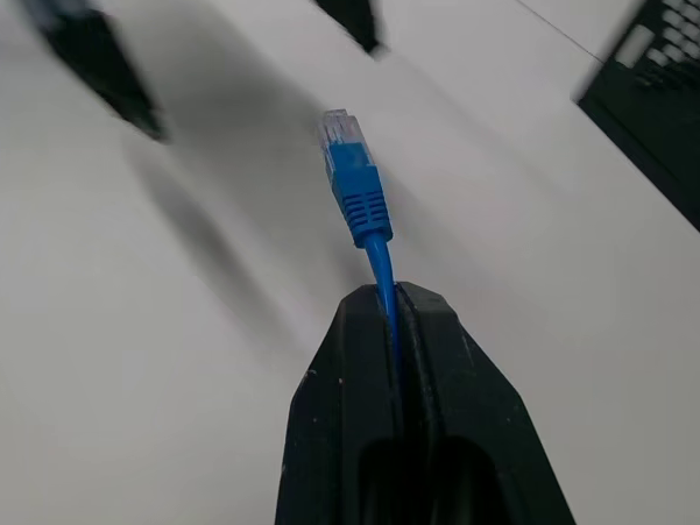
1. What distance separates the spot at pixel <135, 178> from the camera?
189 millimetres.
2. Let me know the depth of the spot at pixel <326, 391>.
65 millimetres.
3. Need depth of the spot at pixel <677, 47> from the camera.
210 millimetres.
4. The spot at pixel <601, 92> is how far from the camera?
249 millimetres.
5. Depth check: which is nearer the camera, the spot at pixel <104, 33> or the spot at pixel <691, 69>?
The spot at pixel <104, 33>.
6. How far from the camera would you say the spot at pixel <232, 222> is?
186 millimetres.
